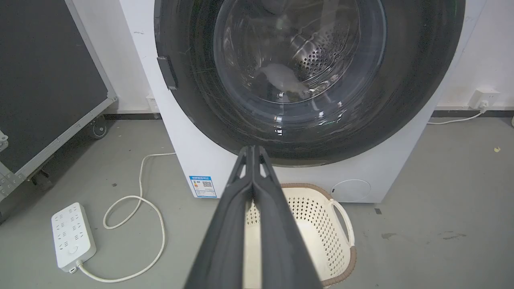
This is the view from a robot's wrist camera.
Is the white power strip at x=75, y=248 found to the left or right of the washing machine at x=307, y=78 in this wrist-cam image?
A: left B: right
A

Is the white power strip at x=75, y=248 narrow enough to fit in the gripper, which opens to 5 cm?
A: Yes B: No
B

Which side of the image would the white power strip at x=75, y=248 move toward on its way to the cream perforated basket at x=331, y=246, the left or the right?
A: left B: right
B

The washing machine at x=307, y=78 is the goal: which vertical direction on screen gets the white power strip at x=75, y=248 there?
A: down B: up
B

quick one: in the image, would the washing machine at x=307, y=78 go down or up to get to the cream perforated basket at x=331, y=246?
A: up B: down
B

